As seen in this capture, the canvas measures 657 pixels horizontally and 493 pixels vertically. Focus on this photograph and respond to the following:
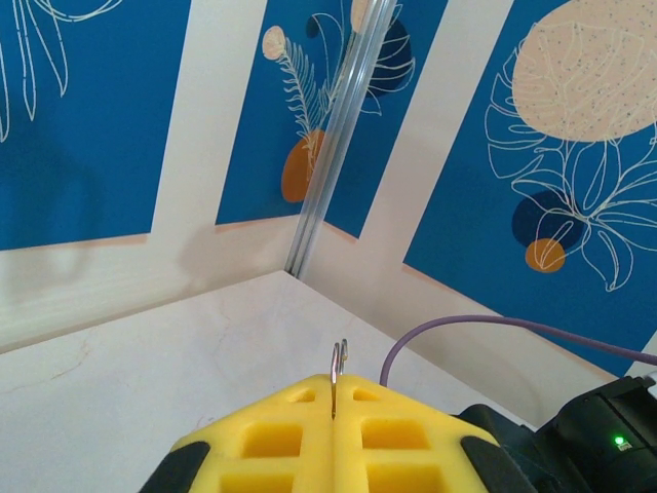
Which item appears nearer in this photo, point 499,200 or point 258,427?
point 258,427

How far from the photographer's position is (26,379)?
0.453 m

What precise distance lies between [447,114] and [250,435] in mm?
772

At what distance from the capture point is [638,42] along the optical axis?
1.943ft

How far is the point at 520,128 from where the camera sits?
27.13 inches

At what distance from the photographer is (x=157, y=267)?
2.092ft

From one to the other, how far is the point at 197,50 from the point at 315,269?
549 millimetres

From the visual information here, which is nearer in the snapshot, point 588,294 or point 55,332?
point 55,332

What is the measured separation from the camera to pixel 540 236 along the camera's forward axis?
694 millimetres

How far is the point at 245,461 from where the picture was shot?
5.9cm

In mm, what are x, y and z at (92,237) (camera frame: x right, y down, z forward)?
(-310, -11, 526)

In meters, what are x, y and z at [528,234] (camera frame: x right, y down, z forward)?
(0.349, -0.019, 0.705)

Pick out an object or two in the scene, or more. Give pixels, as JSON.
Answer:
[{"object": "purple cable", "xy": [480, 319]}]

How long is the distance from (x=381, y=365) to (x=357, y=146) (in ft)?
1.468

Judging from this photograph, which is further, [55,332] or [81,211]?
[55,332]

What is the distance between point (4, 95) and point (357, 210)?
622mm

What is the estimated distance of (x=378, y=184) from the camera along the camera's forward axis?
0.844 meters

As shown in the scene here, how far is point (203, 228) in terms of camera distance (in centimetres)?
68.5
